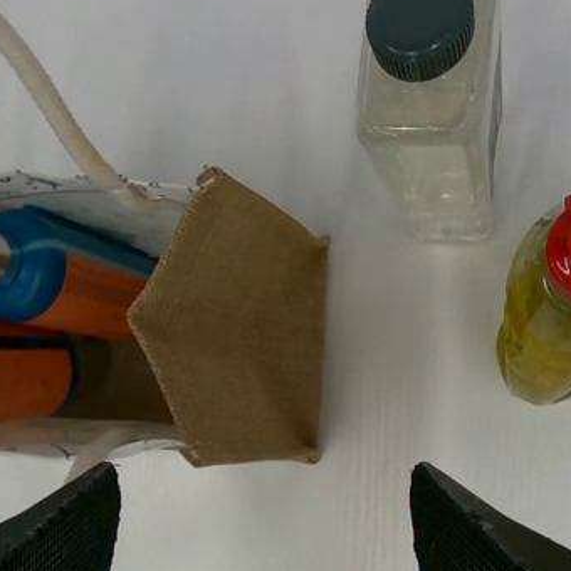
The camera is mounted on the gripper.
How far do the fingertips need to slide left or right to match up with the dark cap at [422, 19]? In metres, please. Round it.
0.05m right.

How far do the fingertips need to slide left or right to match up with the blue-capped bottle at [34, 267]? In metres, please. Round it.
0.11m left.

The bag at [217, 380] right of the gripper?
No.

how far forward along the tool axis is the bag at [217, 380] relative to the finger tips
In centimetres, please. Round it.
Around 12cm.

